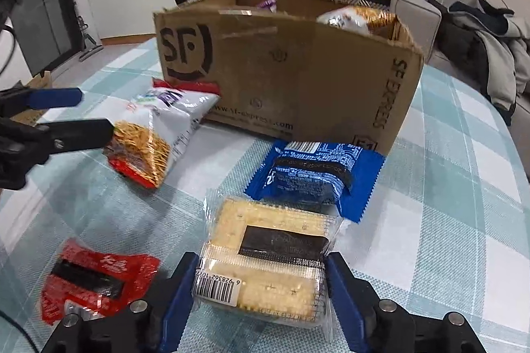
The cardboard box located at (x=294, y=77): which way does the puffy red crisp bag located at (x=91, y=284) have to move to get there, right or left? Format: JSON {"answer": "right"}
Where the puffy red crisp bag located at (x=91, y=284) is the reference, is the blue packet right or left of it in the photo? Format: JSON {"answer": "right"}
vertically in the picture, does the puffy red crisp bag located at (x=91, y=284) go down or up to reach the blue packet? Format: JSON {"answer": "up"}
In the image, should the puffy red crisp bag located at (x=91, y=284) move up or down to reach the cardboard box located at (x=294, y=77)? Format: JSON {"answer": "up"}
